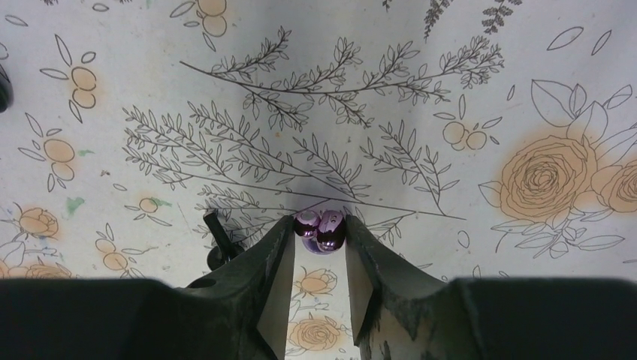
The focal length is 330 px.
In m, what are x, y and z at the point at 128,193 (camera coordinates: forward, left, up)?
(0.149, 0.089, -0.005)

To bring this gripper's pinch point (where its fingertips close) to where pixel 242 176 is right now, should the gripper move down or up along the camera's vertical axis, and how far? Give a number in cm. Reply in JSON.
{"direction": "up", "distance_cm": 2.1}

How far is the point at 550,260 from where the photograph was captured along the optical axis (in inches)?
6.31

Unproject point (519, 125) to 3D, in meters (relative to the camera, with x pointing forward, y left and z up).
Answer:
(0.132, -0.081, 0.024)

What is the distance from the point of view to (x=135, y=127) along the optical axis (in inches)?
5.34

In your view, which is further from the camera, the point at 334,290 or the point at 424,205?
the point at 334,290

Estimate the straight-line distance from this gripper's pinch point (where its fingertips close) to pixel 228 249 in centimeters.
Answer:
4.4

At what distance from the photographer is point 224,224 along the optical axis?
15.5 centimetres

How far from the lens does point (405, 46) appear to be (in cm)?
12.0

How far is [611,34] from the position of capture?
0.383ft

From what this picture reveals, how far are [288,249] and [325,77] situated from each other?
0.07 meters

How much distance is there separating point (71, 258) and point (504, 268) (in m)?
0.22

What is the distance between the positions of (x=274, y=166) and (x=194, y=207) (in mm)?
45

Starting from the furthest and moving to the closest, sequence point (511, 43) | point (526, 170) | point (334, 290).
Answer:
point (334, 290) > point (526, 170) > point (511, 43)

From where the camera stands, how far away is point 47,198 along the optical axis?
15.1 centimetres

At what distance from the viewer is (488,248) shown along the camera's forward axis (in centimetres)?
15.8

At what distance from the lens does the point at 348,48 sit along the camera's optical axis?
0.12 m

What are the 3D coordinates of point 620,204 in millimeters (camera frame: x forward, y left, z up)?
(146, -136, -9)

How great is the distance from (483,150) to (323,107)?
70 millimetres

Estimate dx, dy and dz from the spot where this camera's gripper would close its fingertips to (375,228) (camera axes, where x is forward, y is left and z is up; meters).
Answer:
(0.005, -0.026, -0.003)

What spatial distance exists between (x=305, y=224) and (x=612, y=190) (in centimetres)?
13.8

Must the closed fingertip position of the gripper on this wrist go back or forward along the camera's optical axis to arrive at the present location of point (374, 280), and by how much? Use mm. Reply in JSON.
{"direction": "back", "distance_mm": 73}

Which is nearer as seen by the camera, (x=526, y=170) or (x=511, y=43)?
(x=511, y=43)

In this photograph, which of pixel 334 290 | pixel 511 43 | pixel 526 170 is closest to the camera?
pixel 511 43

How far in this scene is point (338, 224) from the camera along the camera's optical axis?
5.66 inches

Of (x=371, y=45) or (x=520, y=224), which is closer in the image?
(x=371, y=45)

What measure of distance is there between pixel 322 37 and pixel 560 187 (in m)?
0.12
